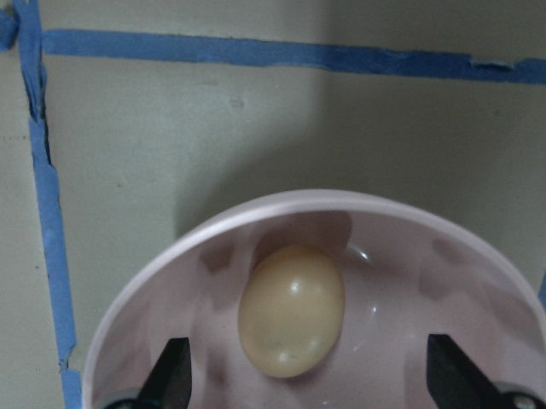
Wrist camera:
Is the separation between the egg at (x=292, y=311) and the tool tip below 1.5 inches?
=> Yes.
